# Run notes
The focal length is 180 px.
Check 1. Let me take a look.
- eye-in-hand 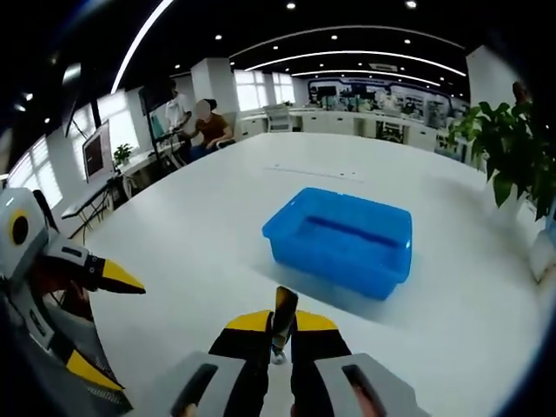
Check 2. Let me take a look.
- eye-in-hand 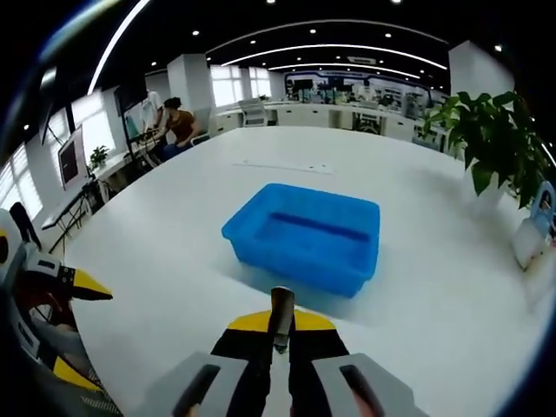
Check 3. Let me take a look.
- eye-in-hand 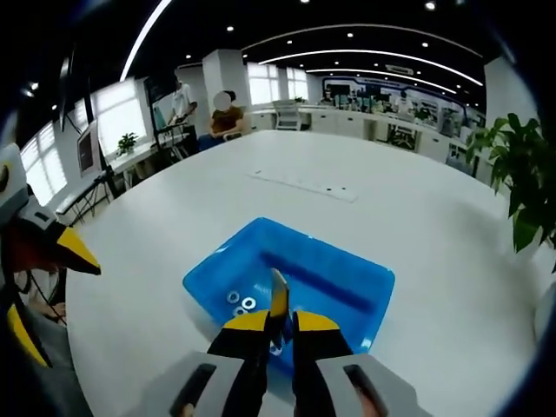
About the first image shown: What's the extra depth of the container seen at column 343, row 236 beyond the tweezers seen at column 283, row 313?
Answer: 17.8 cm
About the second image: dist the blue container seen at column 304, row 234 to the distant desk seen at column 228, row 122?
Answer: 326.9 cm
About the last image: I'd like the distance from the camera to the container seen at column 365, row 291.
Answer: 16.5 cm
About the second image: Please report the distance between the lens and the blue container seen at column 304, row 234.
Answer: 25.9 cm
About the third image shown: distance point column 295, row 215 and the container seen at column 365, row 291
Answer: 18.0 cm
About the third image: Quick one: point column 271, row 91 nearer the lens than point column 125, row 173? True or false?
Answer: false
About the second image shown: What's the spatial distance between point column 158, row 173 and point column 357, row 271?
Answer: 72.3 cm
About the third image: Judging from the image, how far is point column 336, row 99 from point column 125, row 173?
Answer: 487.2 cm
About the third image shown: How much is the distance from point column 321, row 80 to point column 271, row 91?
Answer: 205.1 cm
